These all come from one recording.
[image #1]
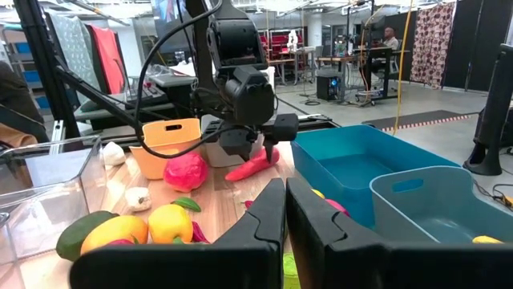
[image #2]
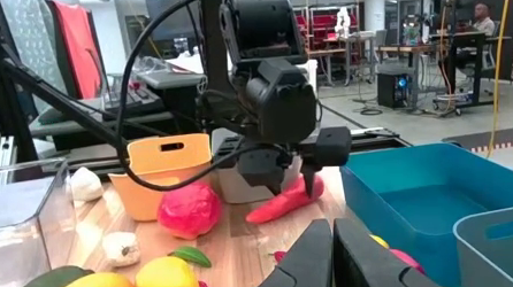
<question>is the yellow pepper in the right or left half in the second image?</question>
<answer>Left</answer>
